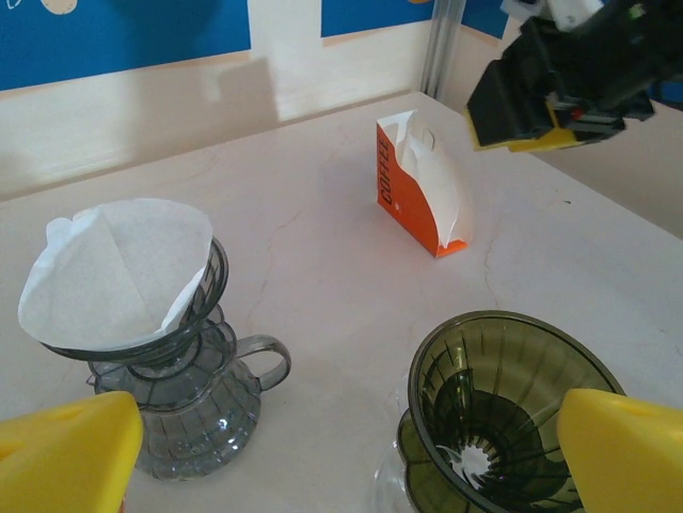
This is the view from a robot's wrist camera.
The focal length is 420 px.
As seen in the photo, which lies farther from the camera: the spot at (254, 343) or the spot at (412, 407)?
spot at (254, 343)

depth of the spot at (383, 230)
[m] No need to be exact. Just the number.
0.54

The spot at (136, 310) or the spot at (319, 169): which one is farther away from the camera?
spot at (319, 169)

